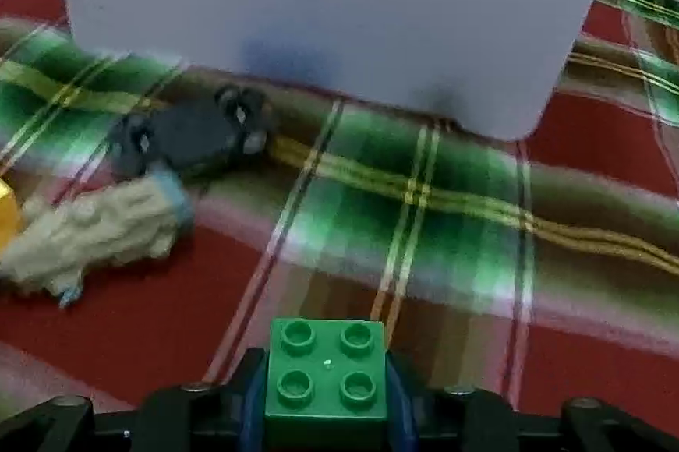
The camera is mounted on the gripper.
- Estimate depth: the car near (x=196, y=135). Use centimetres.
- Roughly 20.2 cm.
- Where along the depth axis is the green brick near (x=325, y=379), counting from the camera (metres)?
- Roughly 0.122 m.
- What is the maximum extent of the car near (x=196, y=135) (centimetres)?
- Roughly 6.3 cm.
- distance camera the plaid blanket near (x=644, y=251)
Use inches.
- Roughly 7.9 in.
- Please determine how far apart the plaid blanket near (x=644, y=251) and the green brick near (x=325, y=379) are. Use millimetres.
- Roughly 148 mm.
